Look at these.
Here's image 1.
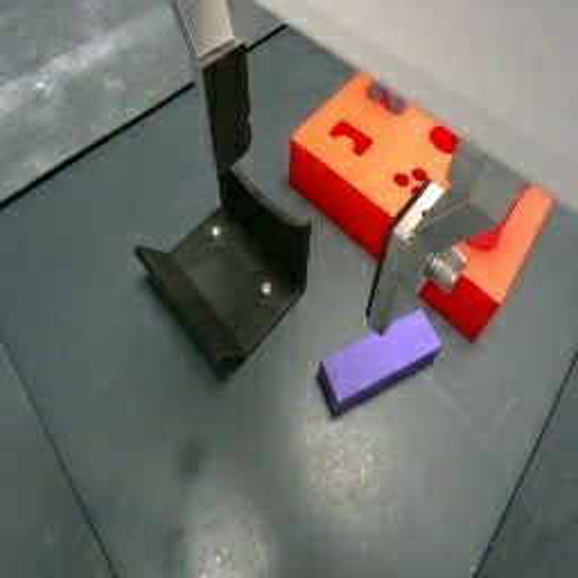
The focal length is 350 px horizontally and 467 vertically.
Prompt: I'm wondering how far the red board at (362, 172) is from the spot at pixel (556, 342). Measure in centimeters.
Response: 21.6 cm.

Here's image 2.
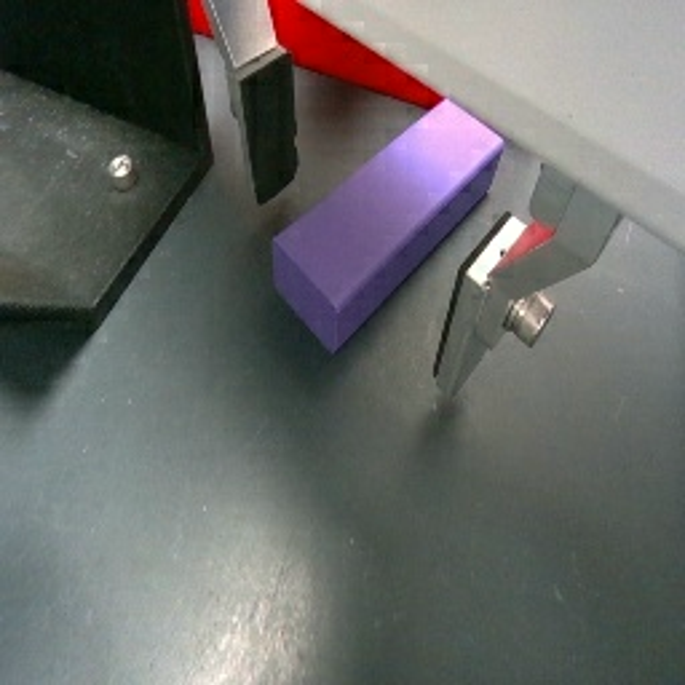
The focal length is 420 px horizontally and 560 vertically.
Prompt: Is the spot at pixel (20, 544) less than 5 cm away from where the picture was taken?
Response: No.

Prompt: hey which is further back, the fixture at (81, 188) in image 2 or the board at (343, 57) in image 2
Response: The board.

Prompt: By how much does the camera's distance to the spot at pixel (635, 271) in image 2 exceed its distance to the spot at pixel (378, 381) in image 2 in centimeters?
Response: 2.9 cm.

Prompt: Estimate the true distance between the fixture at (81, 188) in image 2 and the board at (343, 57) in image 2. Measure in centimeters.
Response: 13.5 cm.

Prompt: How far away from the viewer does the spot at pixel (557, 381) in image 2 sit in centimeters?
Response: 14.8 cm.

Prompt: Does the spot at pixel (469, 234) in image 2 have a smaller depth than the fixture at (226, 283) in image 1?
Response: Yes.

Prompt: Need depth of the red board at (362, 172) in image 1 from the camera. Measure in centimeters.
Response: 34.6 cm.

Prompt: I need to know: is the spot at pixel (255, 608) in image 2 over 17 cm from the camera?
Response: No.

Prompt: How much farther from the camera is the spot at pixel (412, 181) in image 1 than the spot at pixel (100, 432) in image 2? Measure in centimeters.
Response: 21.0 cm.

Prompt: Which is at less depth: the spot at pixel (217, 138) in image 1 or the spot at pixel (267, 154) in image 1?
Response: The spot at pixel (217, 138) in image 1.

